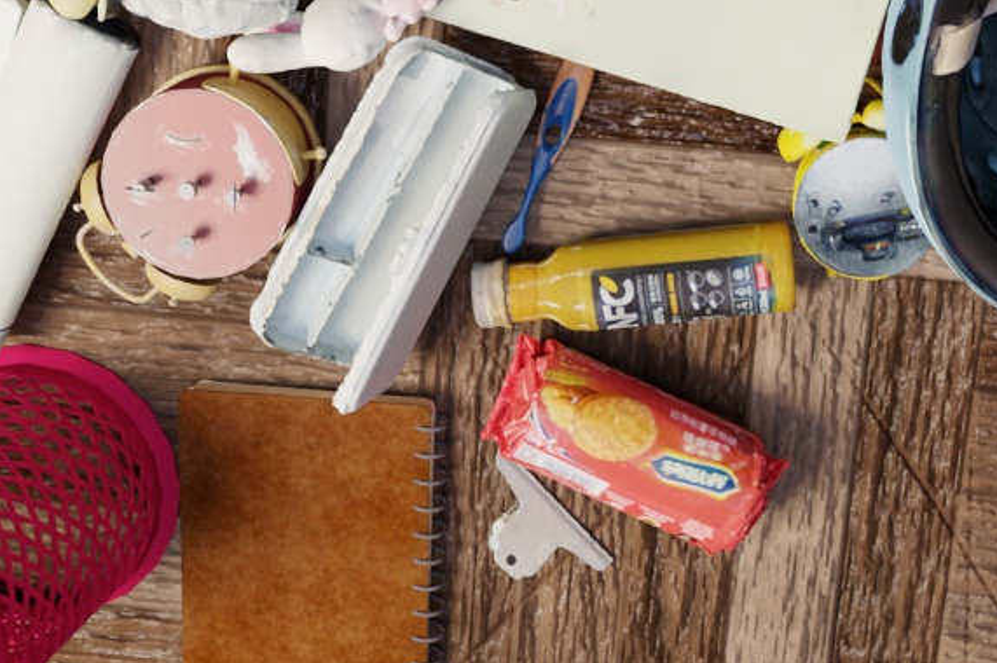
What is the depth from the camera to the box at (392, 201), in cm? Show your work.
Edges: (508, 74), (335, 408)
Physical size across the view ≈ 21.3 cm
Size in the image = sqrt((508 - 335)^2 + (408 - 74)^2) = 376 px
Focal length ≈ 1600 px
Distance from the camera = focal length * physical size / size in the image = 1600 * 21.3 / 376 = 90.6 cm
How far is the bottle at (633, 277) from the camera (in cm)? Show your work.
Edges: (471, 298), (793, 265)
Physical size across the view ≈ 18.9 cm
Size in the image = sqrt((793 - 471)^2 + (298 - 265)^2) = 324 px
Distance from the camera = focal length * physical size / size in the image = 1600 * 18.9 / 324 = 93.3 cm
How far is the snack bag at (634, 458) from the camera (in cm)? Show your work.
Edges: (501, 385), (765, 509)
Physical size across the view ≈ 17.3 cm
Size in the image = sqrt((765 - 501)^2 + (509 - 385)^2) = 292 px
Distance from the camera = focal length * physical size / size in the image = 1600 * 17.3 / 292 = 94.8 cm
